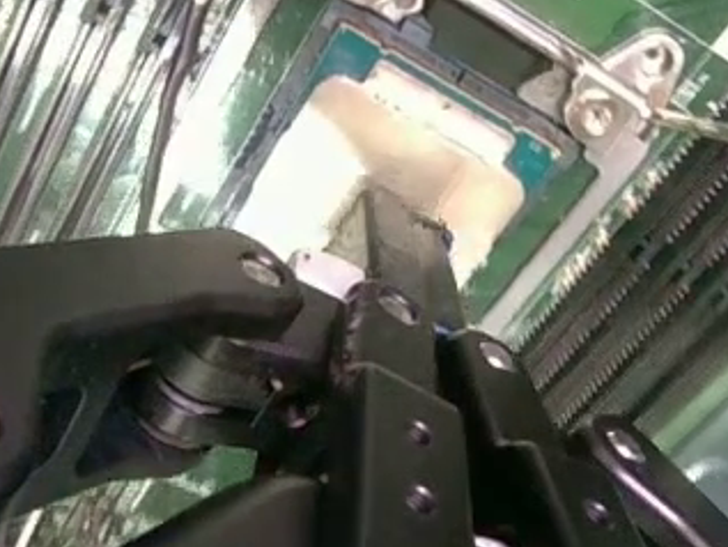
**Pick the nearer of pixel (88,373) and pixel (685,42).**
pixel (88,373)

**I'm wondering how far pixel (26,384) is from pixel (685,42). Measure in centimetres.**
12.9

**Is pixel (26,384) less than 10 cm out from the lens? Return a boolean.**
true

**Can you tell how far pixel (391,421) is from the camera (centimetres)?**
9.2

**How far from the camera would you say pixel (710,525) is (centimetres)?**
11.3

**From the camera, how far is pixel (132,212) (centimetres)?**
17.2

**Can you tell how far pixel (690,339) is from the camera (centimetres)?**
18.9

